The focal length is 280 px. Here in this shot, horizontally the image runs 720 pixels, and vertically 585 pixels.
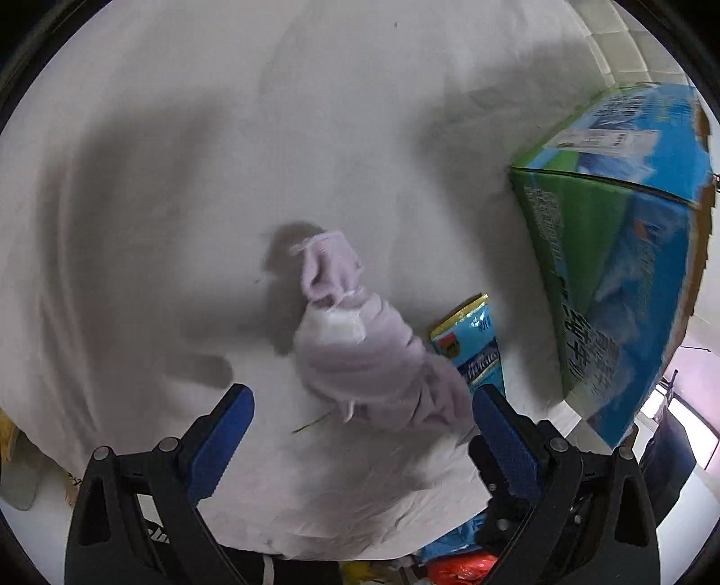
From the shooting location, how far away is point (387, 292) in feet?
0.440

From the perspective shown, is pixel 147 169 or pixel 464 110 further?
pixel 464 110

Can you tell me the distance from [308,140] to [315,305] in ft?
0.233

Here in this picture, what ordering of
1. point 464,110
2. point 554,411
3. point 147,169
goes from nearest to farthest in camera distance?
point 147,169 → point 464,110 → point 554,411

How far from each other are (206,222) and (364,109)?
0.272 ft

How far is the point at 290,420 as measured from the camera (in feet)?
0.483

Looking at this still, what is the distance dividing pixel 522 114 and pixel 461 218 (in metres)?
0.090

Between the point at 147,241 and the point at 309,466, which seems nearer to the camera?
the point at 147,241

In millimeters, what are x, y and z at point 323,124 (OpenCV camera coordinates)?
(-15, -76, 96)

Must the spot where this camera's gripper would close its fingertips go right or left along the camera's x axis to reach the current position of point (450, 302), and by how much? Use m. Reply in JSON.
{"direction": "right", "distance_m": 0.050}

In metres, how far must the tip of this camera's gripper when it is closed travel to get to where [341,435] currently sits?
0.057

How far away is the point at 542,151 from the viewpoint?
12.0 centimetres

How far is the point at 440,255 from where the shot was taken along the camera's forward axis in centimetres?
13.6

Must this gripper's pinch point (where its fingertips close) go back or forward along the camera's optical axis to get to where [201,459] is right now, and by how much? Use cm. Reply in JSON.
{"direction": "back", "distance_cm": 6.8}

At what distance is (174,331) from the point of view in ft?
0.358

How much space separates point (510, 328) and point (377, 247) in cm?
11.9

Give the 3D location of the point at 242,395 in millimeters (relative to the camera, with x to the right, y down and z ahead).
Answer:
(-48, 35, 100)

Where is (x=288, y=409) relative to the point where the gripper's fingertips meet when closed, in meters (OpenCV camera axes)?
(-0.040, 0.022, 0.013)

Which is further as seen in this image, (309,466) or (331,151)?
(309,466)

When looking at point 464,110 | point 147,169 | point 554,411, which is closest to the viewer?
point 147,169

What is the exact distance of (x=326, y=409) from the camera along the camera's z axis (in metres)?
0.150

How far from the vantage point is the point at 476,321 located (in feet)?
0.516

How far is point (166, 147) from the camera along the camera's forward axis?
0.079 metres

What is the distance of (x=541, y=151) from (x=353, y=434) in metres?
0.215

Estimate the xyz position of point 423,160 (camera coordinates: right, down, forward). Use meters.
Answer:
(0.030, -0.069, 0.114)

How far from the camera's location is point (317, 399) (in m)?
0.146

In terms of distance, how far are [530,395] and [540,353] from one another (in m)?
0.051
